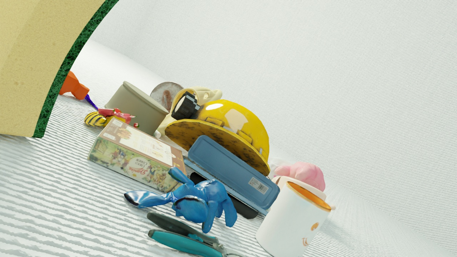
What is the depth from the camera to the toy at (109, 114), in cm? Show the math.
Edge pixels: (85, 117), (135, 117)
Physical size across the line of sight ≈ 9.8 cm
Size in the image = 135 - 85 = 50 px
Focal length ≈ 330 px
Distance from the camera = focal length * physical size / size in the image = 330 * 9.8 / 50 = 64.7 cm
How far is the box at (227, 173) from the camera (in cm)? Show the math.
Edge pixels: (190, 147), (273, 202)
Physical size across the line of sight ≈ 19.4 cm
Size in the image = sqrt((273 - 190)^2 + (202 - 147)^2) = 100 px
Distance from the camera = focal length * physical size / size in the image = 330 * 19.4 / 100 = 64.0 cm
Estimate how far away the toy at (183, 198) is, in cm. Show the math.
Edge pixels: (134, 190), (230, 226)
Physical size across the line of sight ≈ 14.1 cm
Size in the image = sqrt((230 - 134)^2 + (226 - 190)^2) = 103 px
Distance from the camera = focal length * physical size / size in the image = 330 * 14.1 / 103 = 45.2 cm
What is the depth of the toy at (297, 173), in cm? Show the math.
Edge pixels: (270, 164), (324, 180)
Physical size across the line of sight ≈ 17.9 cm
Size in the image = sqrt((324 - 270)^2 + (180 - 164)^2) = 56 px
Distance from the camera = focal length * physical size / size in the image = 330 * 17.9 / 56 = 105.5 cm
